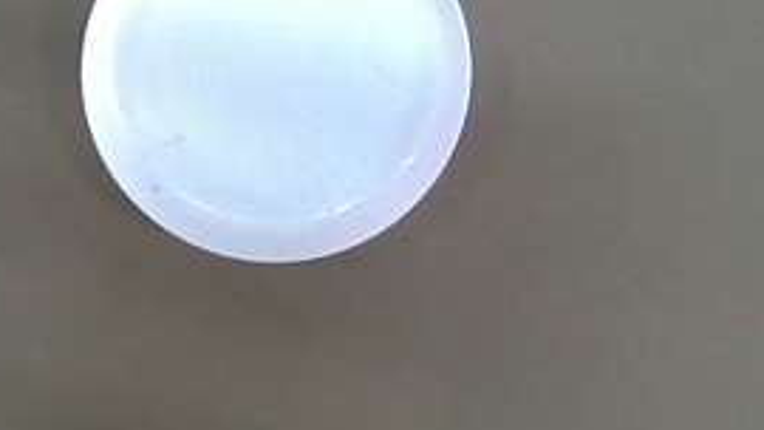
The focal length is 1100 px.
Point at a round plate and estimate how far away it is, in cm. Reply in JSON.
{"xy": [273, 46], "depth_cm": 53.3}
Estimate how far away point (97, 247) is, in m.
0.56
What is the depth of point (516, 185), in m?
0.55
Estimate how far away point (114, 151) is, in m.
0.54
